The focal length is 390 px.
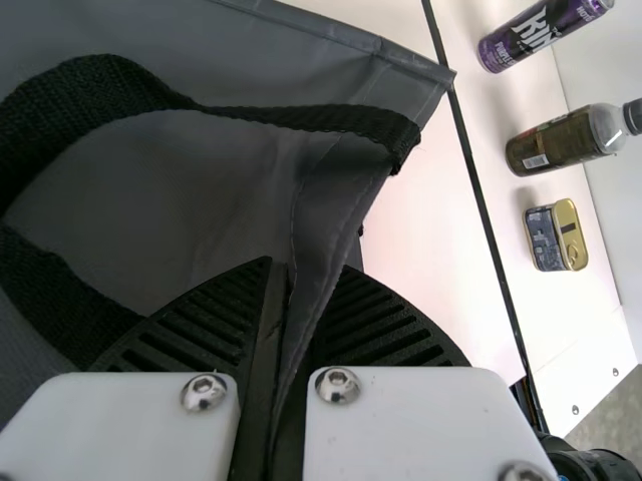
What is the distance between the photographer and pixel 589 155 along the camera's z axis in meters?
0.497

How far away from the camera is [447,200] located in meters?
0.498

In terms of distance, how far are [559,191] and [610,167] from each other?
0.127m

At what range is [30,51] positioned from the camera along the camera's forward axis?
9.58 inches

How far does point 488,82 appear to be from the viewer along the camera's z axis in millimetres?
583

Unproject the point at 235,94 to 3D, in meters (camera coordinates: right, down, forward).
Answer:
(-0.062, -0.100, 0.280)

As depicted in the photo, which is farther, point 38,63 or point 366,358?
point 38,63

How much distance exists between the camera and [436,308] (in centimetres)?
46.2

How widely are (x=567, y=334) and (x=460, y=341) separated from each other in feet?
0.788

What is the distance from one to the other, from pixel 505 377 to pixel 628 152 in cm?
45.0

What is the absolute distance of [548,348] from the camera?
56.5cm

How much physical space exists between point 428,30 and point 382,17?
0.269ft

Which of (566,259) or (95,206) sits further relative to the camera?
(566,259)

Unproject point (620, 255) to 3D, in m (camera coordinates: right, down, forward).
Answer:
(0.532, 0.037, 0.688)

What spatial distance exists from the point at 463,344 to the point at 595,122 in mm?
321

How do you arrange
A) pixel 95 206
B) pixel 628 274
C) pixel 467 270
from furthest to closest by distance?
pixel 628 274 > pixel 467 270 > pixel 95 206

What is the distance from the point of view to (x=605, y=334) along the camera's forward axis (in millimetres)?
653

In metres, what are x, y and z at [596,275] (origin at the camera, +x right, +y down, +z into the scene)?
(0.474, 0.070, 0.667)

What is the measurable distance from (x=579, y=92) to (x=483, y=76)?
0.800 ft

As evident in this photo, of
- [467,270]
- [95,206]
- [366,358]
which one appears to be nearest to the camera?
[366,358]

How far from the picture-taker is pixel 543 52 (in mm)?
683

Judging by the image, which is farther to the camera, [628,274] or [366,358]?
[628,274]

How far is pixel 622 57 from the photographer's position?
631mm
